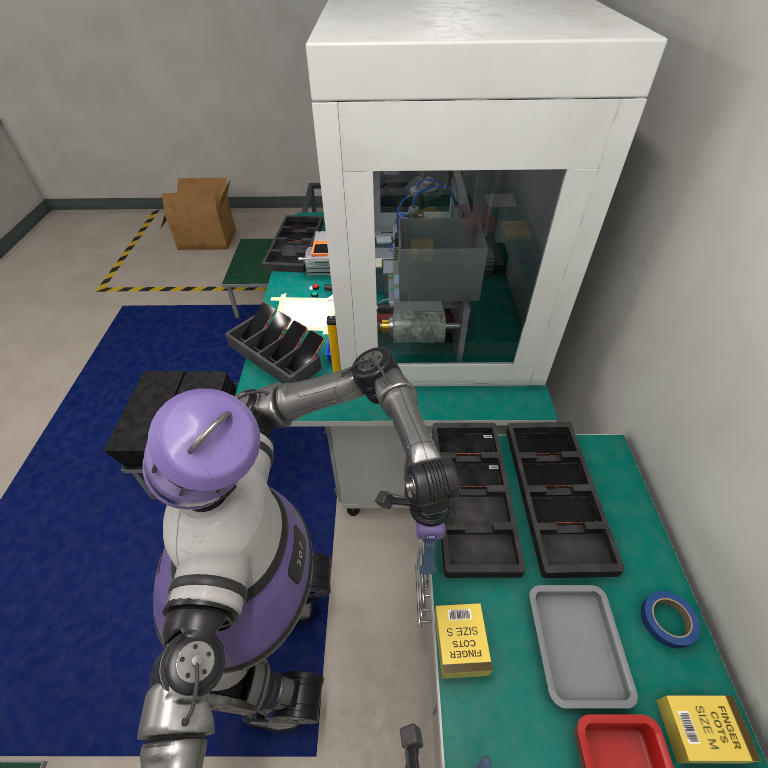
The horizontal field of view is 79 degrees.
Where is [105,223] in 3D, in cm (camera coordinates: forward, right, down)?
(397.6, -239.2, -137.9)

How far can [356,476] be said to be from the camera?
183.1 cm

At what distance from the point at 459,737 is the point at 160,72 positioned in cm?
427.0

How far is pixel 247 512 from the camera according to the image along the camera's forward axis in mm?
844

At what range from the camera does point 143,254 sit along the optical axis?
362.9 centimetres

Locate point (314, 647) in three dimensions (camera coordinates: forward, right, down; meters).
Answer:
(1.732, -0.260, 0.986)

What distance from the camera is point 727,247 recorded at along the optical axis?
3.251 feet

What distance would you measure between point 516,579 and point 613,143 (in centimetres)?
101.5

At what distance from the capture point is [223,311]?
10.247 feet

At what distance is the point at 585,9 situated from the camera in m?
1.080

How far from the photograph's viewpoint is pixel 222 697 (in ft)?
3.854

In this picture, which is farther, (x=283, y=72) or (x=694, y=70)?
(x=283, y=72)

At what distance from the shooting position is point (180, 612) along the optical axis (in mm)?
746

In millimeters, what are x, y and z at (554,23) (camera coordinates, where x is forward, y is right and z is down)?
(974, 359, -759)

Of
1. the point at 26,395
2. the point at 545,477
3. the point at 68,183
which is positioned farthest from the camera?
the point at 68,183

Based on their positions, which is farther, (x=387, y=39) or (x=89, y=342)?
(x=89, y=342)

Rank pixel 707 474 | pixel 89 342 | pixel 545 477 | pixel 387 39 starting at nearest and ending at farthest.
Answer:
pixel 387 39 < pixel 707 474 < pixel 545 477 < pixel 89 342

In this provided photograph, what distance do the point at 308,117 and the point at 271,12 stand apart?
66.8 centimetres

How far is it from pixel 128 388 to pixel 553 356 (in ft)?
7.622

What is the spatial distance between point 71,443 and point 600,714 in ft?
8.326

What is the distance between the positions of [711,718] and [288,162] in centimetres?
412.9

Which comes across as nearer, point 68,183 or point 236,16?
point 236,16

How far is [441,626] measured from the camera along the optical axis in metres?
0.998
